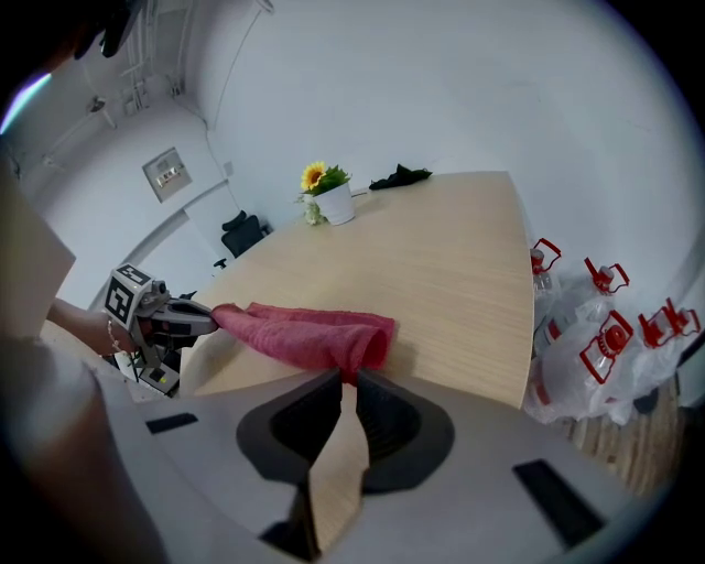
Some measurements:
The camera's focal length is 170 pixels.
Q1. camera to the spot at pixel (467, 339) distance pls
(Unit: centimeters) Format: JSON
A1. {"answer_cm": 11.8}

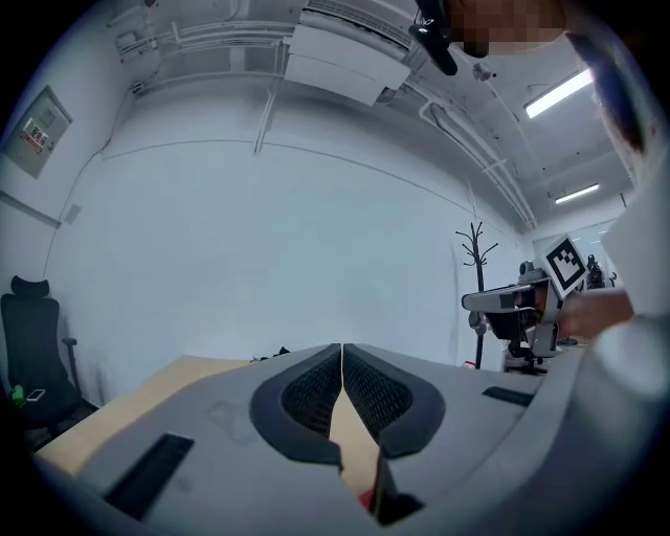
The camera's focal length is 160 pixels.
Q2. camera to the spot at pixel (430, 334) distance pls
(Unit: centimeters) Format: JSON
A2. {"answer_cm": 114.7}

